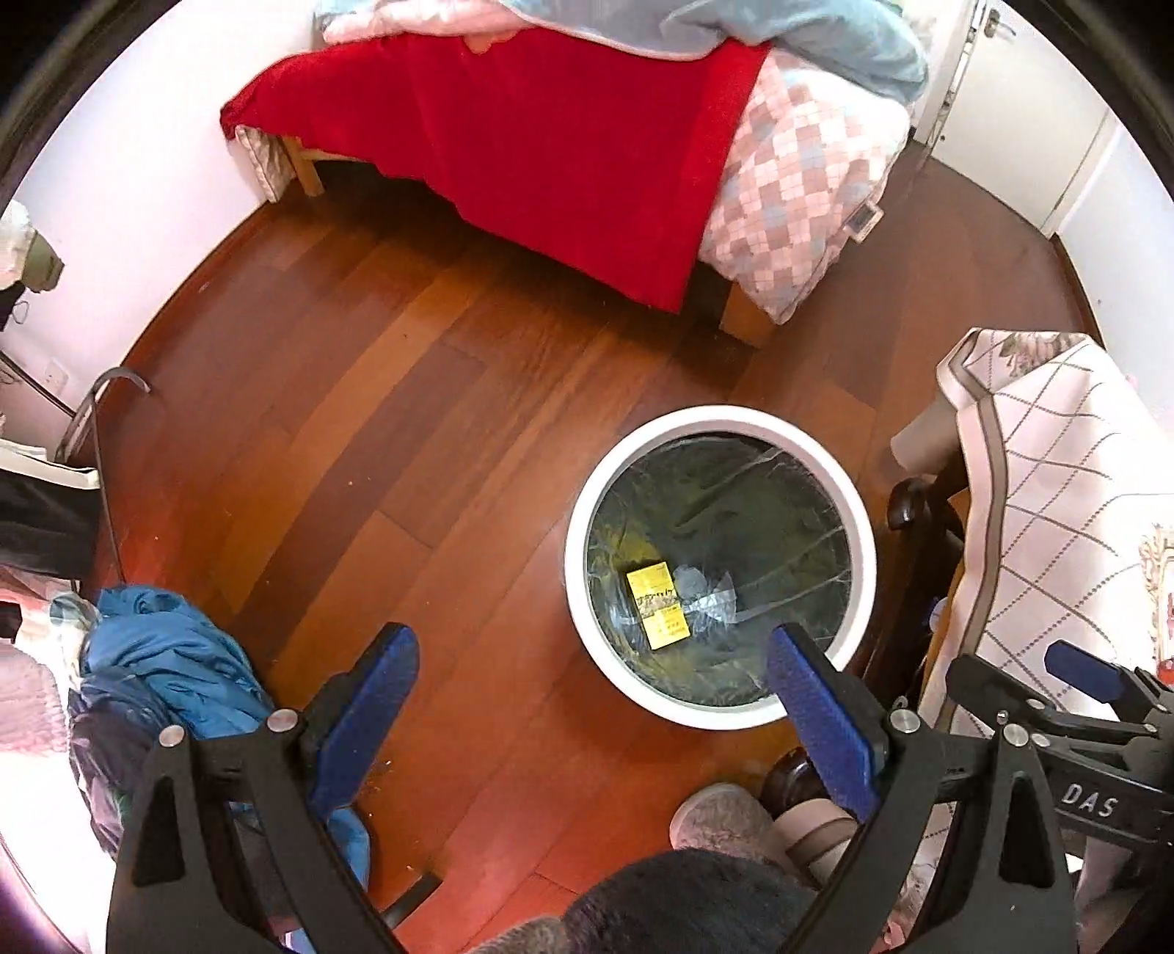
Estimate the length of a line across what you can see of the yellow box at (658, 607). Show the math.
True span: about 10.3 cm
Edge pixels: (644, 566), (671, 643)
Span in the image = sqrt((671 - 644)^2 + (643 - 566)^2) = 82 px
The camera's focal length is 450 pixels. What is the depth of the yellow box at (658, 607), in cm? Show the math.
Depth = focal length * true span / span in the image = 450 * 10.3 / 82 = 56.5 cm
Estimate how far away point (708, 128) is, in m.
0.376
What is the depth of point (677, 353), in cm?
72.1
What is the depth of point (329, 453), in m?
0.669
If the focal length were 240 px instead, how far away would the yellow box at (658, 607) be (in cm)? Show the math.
Depth = focal length * true span / span in the image = 240 * 10.3 / 82 = 30.1 cm
